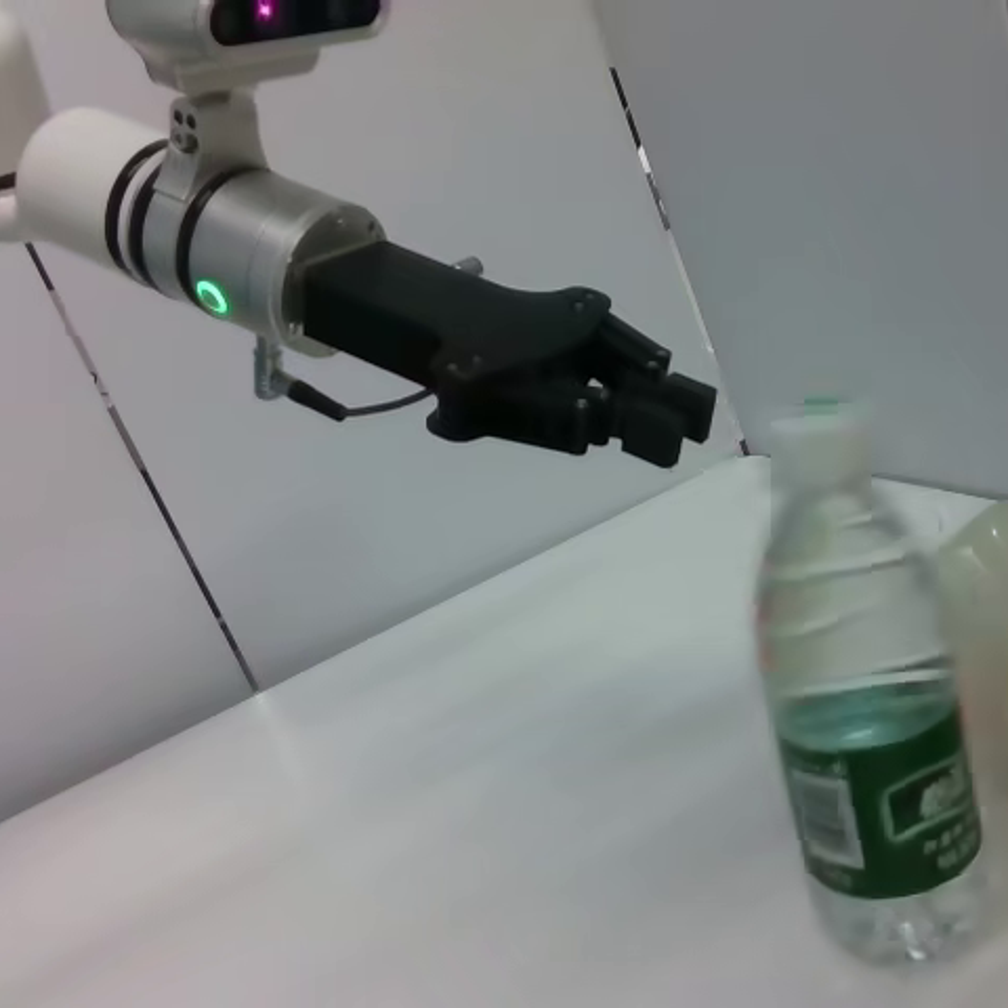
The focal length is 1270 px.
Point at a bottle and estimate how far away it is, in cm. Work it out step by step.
Location: (859, 670)
Endpoints: (770, 702), (953, 664)
Apparent size = √((953 - 770)² + (702 - 664)²) = 187 px
Real size ≈ 5.7 cm
Distance = focal length × real size / apparent size = 1270 × 5.7 / 187 = 38.7 cm
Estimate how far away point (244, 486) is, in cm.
86.6
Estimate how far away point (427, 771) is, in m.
0.66
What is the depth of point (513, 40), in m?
0.89
